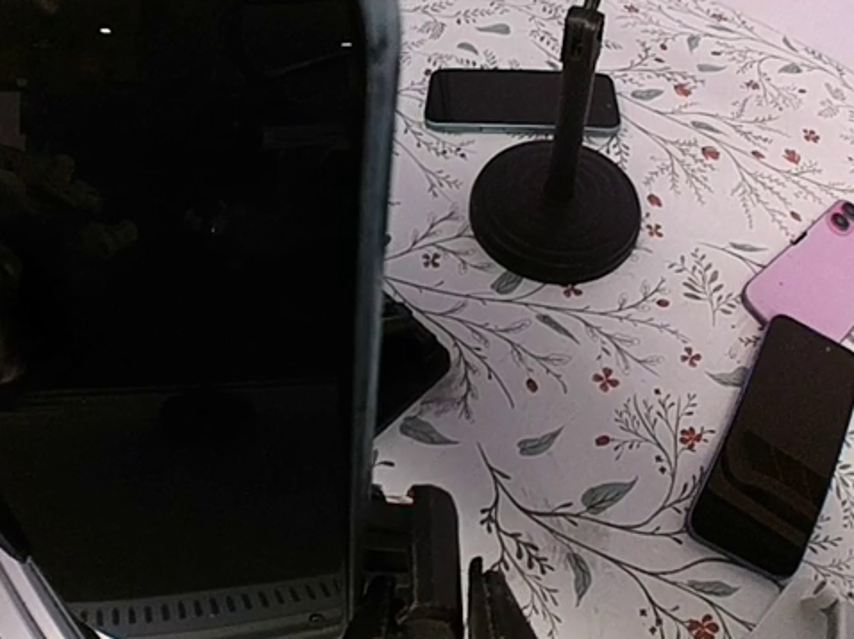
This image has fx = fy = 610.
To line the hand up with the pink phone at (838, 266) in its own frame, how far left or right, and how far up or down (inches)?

right: 11.0 in; down: 1.9 in

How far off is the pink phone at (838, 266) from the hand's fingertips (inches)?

roughly 15.0 in

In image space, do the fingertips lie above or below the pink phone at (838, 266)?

below

